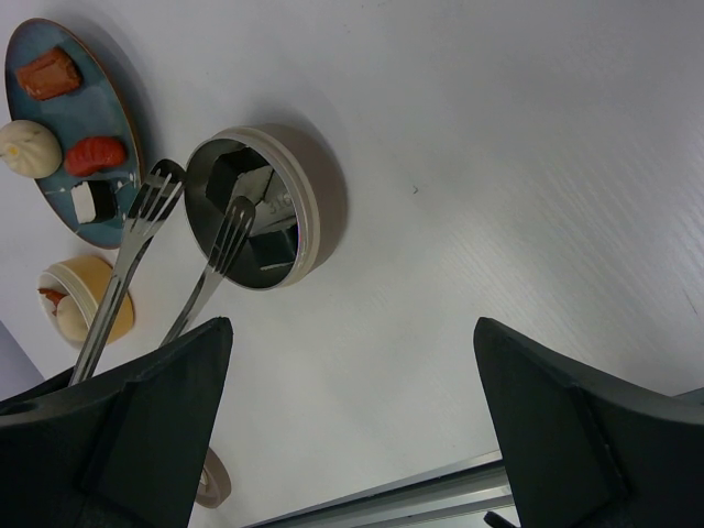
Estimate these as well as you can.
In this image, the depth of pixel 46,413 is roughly 3 in.
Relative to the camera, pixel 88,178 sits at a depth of 18 in.
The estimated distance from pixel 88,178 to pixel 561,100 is 18 in.
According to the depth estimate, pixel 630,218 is 9 in from the camera.
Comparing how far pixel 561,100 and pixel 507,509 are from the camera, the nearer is pixel 561,100.
